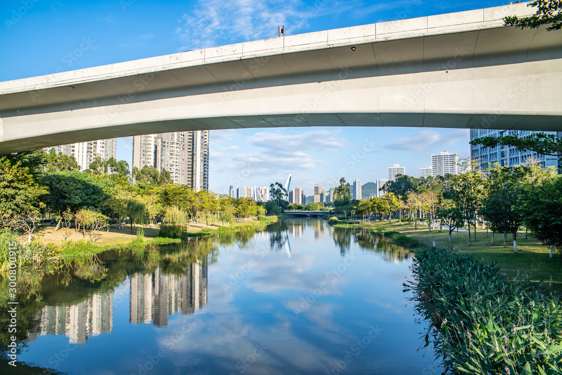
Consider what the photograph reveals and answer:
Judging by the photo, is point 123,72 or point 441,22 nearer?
point 441,22

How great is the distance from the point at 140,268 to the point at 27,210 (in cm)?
710

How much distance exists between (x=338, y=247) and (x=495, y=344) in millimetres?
23313

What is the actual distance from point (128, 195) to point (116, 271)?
1756 cm

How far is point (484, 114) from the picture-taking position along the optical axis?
6914 mm

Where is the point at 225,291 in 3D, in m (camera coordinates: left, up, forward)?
(2.20, -4.10, 12.62)

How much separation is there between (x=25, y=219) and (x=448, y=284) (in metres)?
20.4

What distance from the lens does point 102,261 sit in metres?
18.0

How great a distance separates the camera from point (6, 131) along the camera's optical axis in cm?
1123

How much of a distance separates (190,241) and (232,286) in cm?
1699

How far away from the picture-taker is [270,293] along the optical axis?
12.4 metres

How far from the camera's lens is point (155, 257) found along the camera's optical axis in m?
20.0

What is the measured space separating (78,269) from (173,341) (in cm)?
1056

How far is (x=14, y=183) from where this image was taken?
16.0 metres

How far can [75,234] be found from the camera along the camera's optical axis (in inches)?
933

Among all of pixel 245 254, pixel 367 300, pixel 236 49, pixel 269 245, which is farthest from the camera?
pixel 269 245

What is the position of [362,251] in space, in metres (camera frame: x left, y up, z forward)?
(-6.12, -4.85, 24.20)

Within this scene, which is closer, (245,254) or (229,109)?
(229,109)

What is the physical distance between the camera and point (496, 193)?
18516 millimetres

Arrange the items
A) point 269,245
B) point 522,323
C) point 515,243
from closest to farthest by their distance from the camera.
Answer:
point 522,323 → point 515,243 → point 269,245

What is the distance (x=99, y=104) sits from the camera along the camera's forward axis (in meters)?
10.2

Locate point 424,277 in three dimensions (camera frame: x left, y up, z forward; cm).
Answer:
(-439, -276, 981)

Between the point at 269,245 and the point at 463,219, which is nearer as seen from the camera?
the point at 463,219
